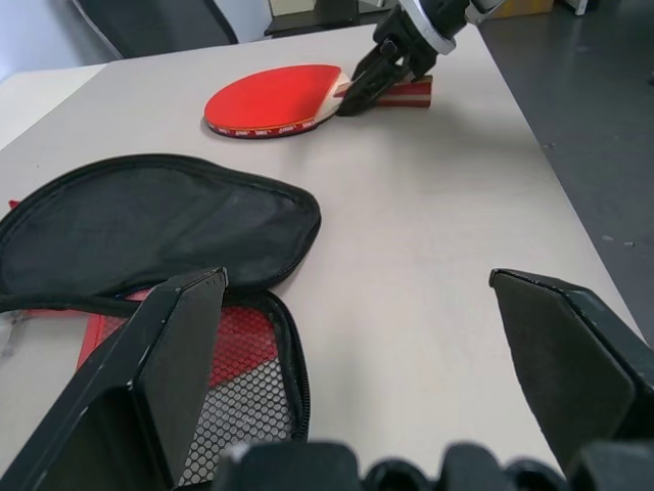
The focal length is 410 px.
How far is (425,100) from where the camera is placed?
15.23 inches

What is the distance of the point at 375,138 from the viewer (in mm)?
362

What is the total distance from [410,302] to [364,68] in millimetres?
263

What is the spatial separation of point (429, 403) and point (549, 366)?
0.391 ft

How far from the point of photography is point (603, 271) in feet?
0.741

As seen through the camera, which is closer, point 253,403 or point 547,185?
point 253,403

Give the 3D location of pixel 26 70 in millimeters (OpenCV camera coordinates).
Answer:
(-570, -336, 758)

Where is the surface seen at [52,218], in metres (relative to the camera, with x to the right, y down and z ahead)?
(-0.231, -0.024, 0.337)

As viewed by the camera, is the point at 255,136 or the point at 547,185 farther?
the point at 255,136

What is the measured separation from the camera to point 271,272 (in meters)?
0.250

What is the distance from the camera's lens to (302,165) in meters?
0.349

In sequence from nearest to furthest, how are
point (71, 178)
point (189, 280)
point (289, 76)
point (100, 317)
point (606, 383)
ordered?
point (606, 383) < point (189, 280) < point (100, 317) < point (71, 178) < point (289, 76)

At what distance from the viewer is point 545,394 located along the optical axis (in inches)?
3.13

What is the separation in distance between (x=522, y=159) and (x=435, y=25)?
0.131 m

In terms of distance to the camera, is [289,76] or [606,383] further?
[289,76]

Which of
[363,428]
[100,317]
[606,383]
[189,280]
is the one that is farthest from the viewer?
[100,317]

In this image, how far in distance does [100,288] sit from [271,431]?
0.154 meters

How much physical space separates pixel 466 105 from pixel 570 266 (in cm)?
20.3

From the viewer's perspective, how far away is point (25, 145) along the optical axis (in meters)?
0.481

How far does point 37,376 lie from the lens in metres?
0.232

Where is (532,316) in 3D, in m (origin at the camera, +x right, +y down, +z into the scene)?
(0.043, 0.014, 0.084)

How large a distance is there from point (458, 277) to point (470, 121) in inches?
7.20

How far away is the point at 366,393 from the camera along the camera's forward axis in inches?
7.66
